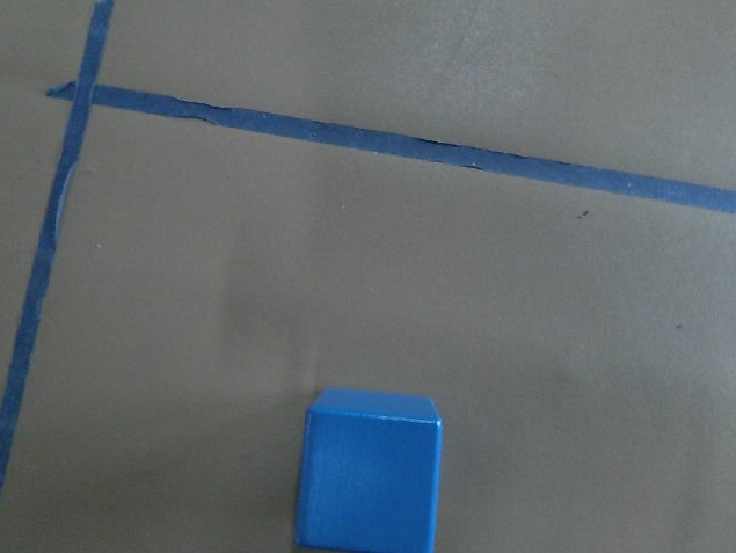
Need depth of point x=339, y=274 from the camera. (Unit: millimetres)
247 millimetres.
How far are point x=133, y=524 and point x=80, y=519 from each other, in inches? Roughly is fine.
1 inch.
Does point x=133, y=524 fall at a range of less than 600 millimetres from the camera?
Yep.
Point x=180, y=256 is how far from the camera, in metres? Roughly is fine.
0.25 metres.
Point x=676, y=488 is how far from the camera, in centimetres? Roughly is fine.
24 centimetres.
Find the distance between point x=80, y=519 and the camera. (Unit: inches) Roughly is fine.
10 inches.
